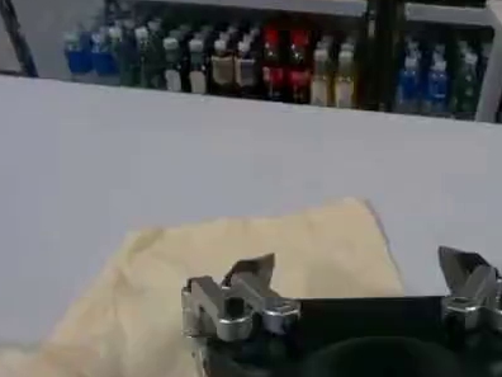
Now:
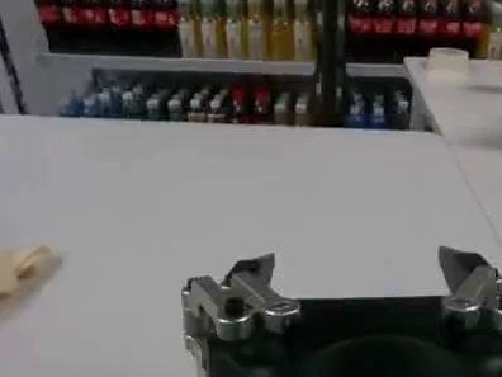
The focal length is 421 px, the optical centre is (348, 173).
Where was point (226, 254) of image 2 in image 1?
out of view
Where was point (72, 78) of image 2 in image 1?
[77, 6]
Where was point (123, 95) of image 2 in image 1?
[137, 32]
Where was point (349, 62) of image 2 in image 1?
[409, 2]
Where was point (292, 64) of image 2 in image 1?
[338, 1]
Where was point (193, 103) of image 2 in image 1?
[218, 44]
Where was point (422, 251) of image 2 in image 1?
out of view
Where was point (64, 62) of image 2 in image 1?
out of view
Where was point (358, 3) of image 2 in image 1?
out of view
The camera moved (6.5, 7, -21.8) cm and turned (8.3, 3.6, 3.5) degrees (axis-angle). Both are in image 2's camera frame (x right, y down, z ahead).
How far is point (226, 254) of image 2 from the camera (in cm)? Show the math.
Match in image 1: out of view, so can't triangulate
Depth by eye ≈ 36.9 cm
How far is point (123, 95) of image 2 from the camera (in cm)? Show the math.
Match in image 1: (137, 32)
Lens distortion: small
Without the rotation = (137, 32) rotated by (-8.3, -3.6, -3.5) degrees = (105, 107)
Shift in x = 105 − 123 = -18 px
Pixels from centre = 105 − 348 = -243 px
Depth = (focal length × move right − pixels from centre × move ahead) ÷ shift = (421 × 6.5 − (-243) × (-21.8)) ÷ (-18) = (2736.5 − 5297.4) ÷ (-18) = -2560.9 ÷ (-18) = 142.3 cm
